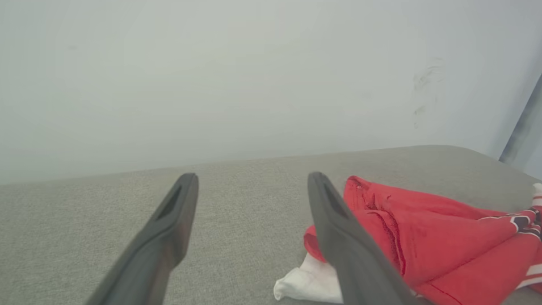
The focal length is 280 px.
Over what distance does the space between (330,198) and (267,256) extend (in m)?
0.199

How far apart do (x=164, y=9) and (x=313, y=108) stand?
1.269 feet

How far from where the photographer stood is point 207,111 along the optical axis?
602 millimetres

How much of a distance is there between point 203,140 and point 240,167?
21.1 centimetres

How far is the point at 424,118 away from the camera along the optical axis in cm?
85.2

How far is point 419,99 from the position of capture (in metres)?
0.812

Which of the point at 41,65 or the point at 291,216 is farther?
the point at 41,65

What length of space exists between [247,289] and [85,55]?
49.2 cm

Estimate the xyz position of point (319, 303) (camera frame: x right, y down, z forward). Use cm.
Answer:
(4.1, 12.7, 22.9)

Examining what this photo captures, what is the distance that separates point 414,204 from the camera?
35.1 cm

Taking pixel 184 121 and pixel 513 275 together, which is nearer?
pixel 513 275

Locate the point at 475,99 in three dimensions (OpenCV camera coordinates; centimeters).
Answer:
(66.1, -17.3, 90.1)

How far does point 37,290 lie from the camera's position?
21.2 cm

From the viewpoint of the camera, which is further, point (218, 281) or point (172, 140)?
point (172, 140)

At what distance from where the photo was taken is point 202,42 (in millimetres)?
544

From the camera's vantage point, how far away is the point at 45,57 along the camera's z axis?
18.12 inches

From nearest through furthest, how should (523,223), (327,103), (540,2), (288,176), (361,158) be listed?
(523,223) → (288,176) → (361,158) → (327,103) → (540,2)

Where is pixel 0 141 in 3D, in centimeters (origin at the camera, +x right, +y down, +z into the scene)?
(-50.4, -2.2, 48.3)

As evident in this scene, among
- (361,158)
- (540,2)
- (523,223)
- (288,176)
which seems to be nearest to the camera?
(523,223)

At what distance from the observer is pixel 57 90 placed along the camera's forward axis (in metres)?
0.487

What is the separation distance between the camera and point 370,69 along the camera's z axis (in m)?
0.710

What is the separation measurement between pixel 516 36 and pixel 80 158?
1.238m

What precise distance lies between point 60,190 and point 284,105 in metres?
0.469
